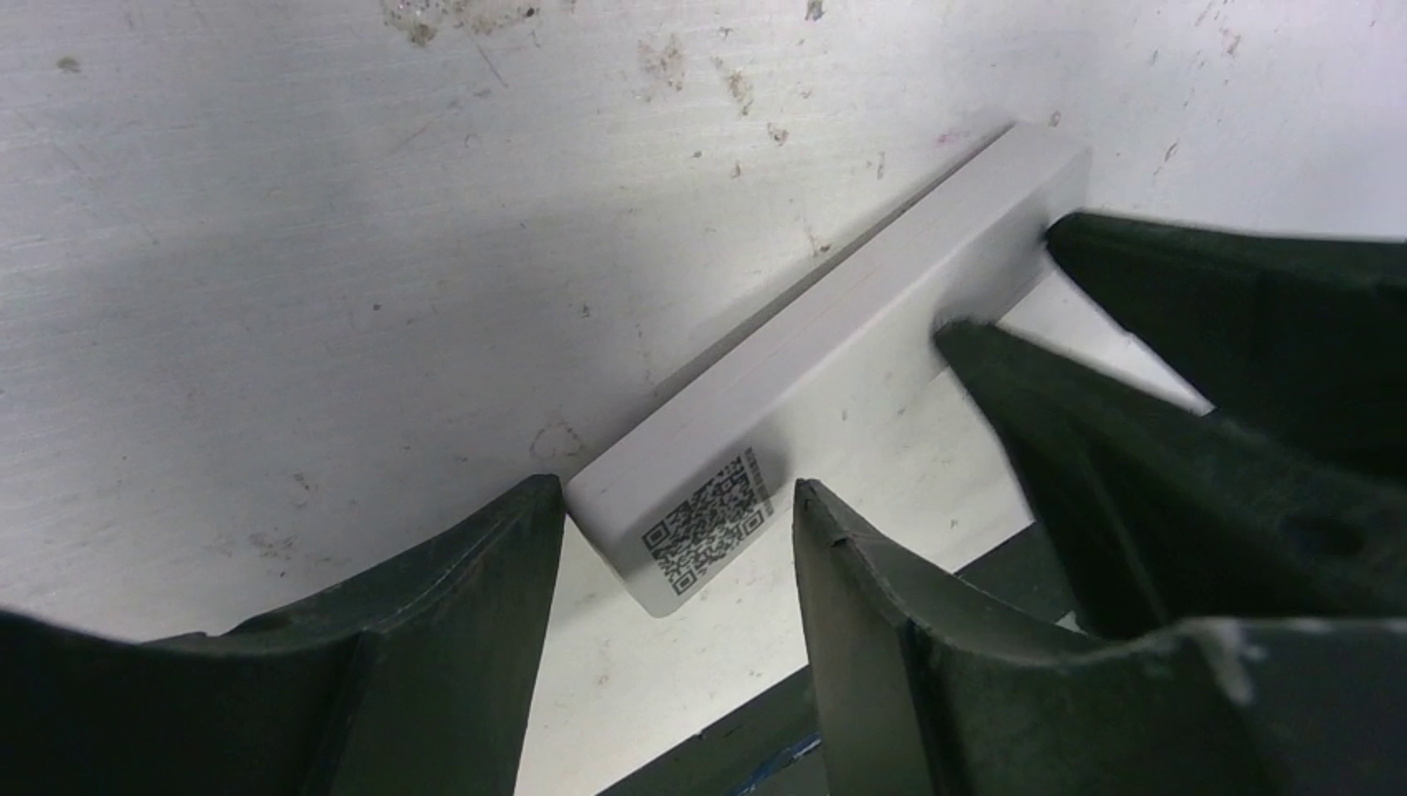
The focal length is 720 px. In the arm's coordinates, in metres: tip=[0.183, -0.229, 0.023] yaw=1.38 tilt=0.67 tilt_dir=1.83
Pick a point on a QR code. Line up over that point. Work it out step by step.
QR code: pixel (710, 523)
Where the gripper would land: (675, 488)
Gap right in the picture ≈ 0.004 m
Gap up in the picture ≈ -0.007 m
Picture right, in the arm's axes = (cos(yaw), sin(yaw)) = (cos(1.38), sin(1.38)) = (0.190, 0.982)
Picture up, in the arm's axes = (-sin(yaw), cos(yaw)) = (-0.982, 0.190)
Move = gap right × picture right + gap up × picture up = 0.004 × (0.190, 0.982) + (-0.007) × (-0.982, 0.190) = (0.008, 0.003) m
Target = tip + move = (0.183, -0.229) + (0.008, 0.003) = (0.191, -0.226) m
Length of the move = √(0.008² + 0.003²) = 0.009 m
Lined up to begin with (within 0.02 m)? 0.009 < 0.02, so yes
